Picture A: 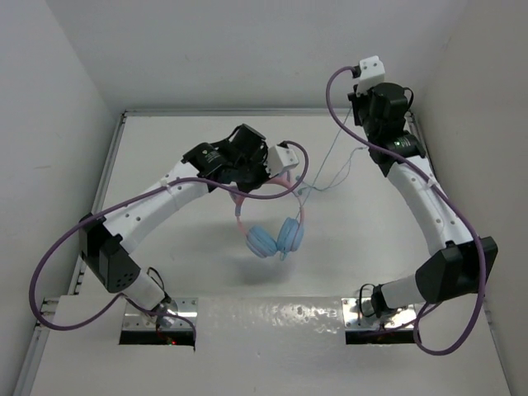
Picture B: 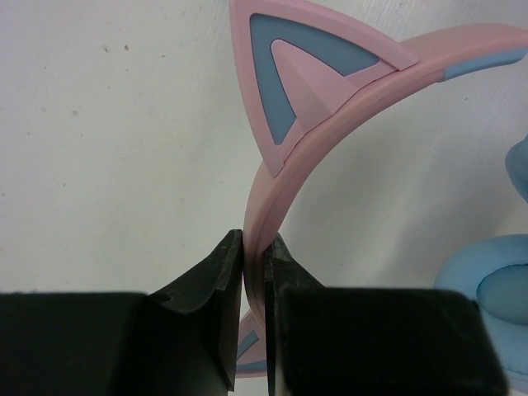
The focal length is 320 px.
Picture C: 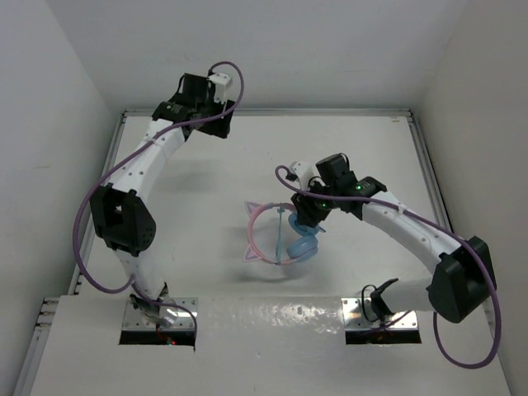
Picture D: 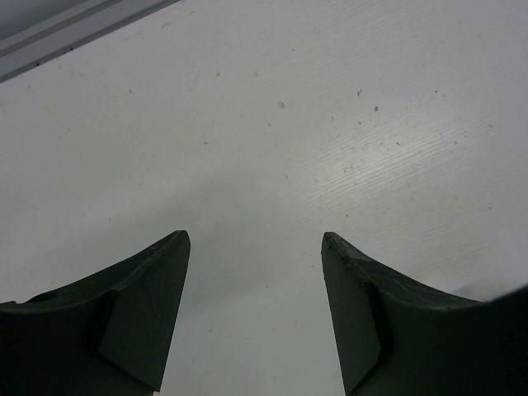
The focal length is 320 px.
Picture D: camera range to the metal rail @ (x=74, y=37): 15.6 inches
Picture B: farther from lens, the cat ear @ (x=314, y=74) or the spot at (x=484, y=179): the spot at (x=484, y=179)
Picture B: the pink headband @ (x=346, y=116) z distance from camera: 3.8 inches
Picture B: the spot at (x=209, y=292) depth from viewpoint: 3.1 inches
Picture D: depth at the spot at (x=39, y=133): 15.4 inches
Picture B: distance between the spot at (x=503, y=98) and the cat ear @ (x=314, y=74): 11.9 inches
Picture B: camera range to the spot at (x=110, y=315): 1.3 inches
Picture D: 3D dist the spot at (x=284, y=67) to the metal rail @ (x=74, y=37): 10.3 inches
